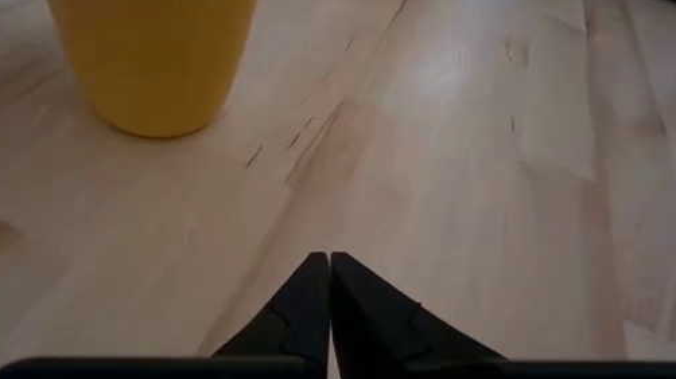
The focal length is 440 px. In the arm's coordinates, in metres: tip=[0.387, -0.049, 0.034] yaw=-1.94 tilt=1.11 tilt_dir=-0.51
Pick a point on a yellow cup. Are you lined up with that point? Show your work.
Yellow cup: pixel (152, 10)
Spot straight below the gripper: (293, 341)
Gap right in the picture: about -0.058 m
Gap up in the picture: about 0.068 m
Picture right, in the arm's axes = (cos(yaw), sin(yaw)) = (cos(-1.94), sin(-1.94)) = (-0.361, -0.933)
Picture up, in the arm's axes = (-sin(yaw), cos(yaw)) = (0.933, -0.361)
Move = gap right * picture right + gap up * picture up = -0.058 * (-0.361, -0.933) + 0.068 * (0.933, -0.361) = (0.084, 0.030) m
New position = tip + move = (0.387, -0.049) + (0.084, 0.030) = (0.471, -0.019) m
Length of the move = sqrt(0.084^2 + 0.030^2) = 0.089 m
Lined up (within 0.02 m)? 0.089 >= 0.02, so no
